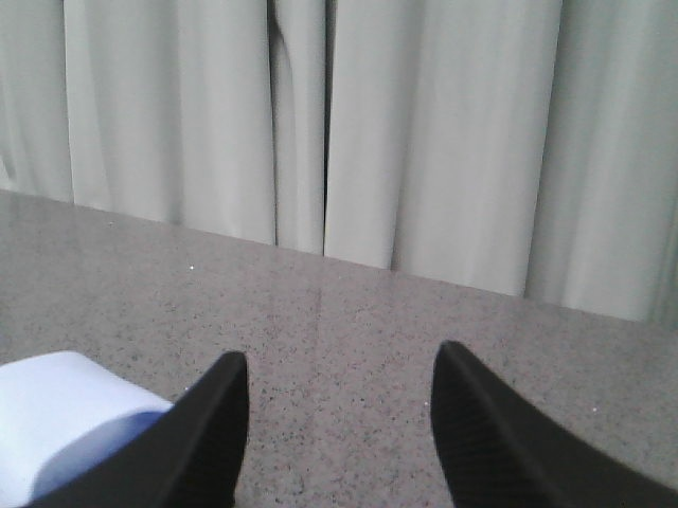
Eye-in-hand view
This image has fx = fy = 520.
Of the point at (481, 248) and the point at (564, 391), the camera is farther from the point at (481, 248).
The point at (4, 262) and the point at (407, 416) sit about 51.6 cm from each other.
From where the picture was taken, the point at (191, 236) is about 75.6 cm away.
The point at (35, 475) appears at a camera distance of 21.5 cm.
The scene depth at the point at (407, 416) is 41.2 cm.
The image puts the point at (4, 262) at a depth of 62.6 cm.
The scene depth at the point at (338, 248) is 70.5 cm.
